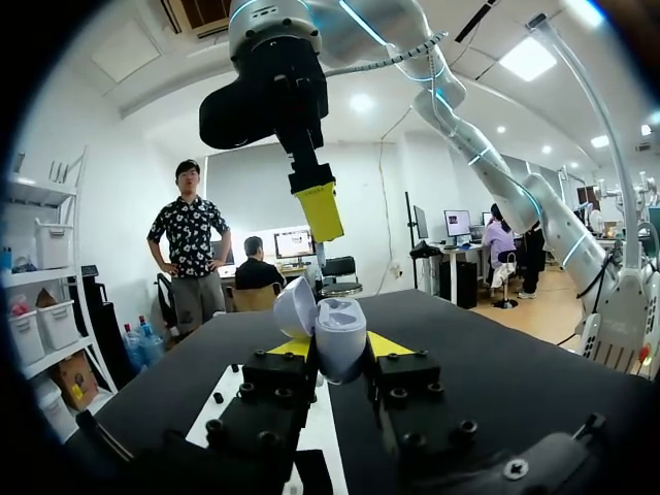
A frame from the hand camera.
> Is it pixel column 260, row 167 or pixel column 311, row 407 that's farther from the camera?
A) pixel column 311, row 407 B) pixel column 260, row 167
B
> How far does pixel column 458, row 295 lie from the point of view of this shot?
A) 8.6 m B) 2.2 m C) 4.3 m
B
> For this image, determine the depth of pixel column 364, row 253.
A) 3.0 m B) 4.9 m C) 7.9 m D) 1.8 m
A
